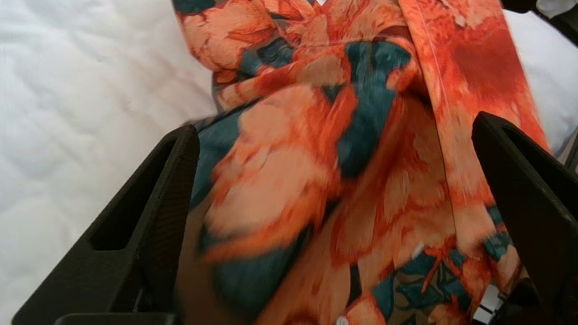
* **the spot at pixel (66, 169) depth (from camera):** 39.0 centimetres
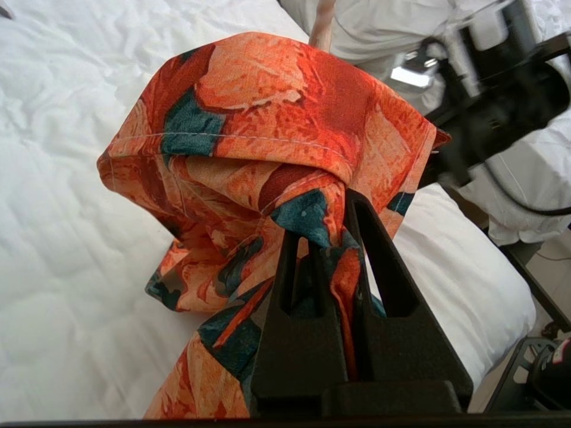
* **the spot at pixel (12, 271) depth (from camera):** 39.9 centimetres
